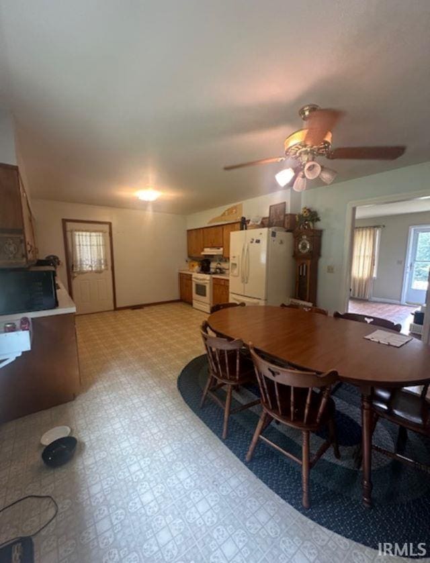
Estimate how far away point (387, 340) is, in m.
1.730
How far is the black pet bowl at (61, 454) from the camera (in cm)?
161.7
